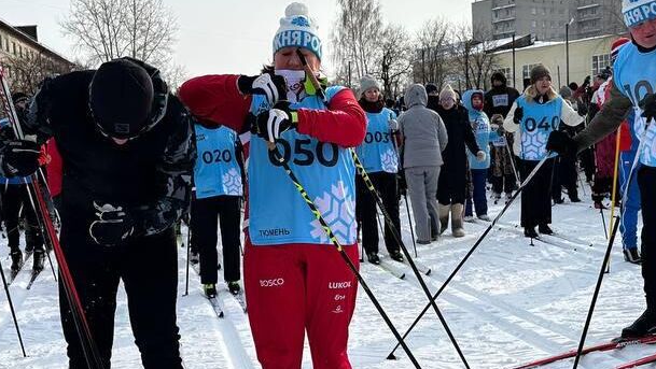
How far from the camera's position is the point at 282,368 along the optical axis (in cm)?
339

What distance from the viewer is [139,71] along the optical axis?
299cm

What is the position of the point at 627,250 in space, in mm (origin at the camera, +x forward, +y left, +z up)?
(8068, -3136, -687)

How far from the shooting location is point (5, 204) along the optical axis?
38.5 ft

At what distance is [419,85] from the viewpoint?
11.1 meters

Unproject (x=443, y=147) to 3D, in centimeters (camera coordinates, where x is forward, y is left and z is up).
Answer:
(1082, -159, 50)

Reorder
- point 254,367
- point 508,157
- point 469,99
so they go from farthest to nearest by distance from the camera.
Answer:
point 508,157
point 469,99
point 254,367

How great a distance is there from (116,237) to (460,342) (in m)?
3.14

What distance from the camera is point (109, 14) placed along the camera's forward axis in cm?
3180

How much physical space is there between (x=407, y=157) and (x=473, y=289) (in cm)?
342

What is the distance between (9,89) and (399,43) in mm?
47394

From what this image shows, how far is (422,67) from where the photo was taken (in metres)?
49.5

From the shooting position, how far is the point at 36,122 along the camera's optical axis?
3.12m

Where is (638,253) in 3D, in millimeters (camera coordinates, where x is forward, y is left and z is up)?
(8214, -3310, -735)

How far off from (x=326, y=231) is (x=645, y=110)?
169cm

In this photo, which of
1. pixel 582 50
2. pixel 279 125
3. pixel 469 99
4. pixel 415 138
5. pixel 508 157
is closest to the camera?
pixel 279 125

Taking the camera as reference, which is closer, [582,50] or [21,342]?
[21,342]

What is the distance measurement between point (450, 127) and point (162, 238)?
8472 millimetres

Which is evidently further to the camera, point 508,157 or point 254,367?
point 508,157

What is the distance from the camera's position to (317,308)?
3.47m

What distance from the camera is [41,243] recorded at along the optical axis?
409 inches

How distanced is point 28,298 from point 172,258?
20.1ft
